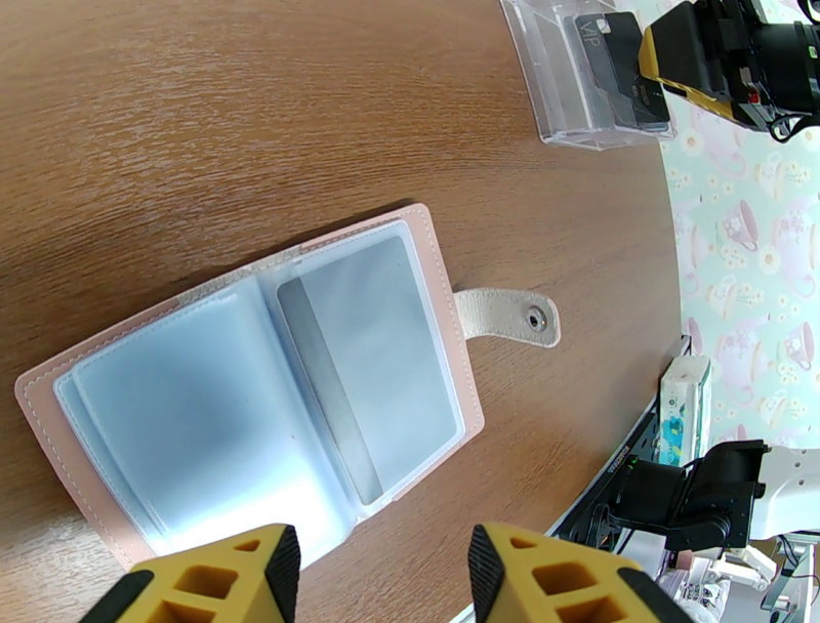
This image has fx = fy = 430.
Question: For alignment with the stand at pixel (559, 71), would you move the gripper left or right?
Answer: right

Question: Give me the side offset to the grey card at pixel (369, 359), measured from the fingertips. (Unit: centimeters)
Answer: left 0.9 centimeters

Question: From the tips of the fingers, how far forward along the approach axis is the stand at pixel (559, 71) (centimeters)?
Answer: ~22.6 centimeters

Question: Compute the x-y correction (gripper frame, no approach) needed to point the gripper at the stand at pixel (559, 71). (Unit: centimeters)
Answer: right 11.2 centimeters / up 12.7 centimeters

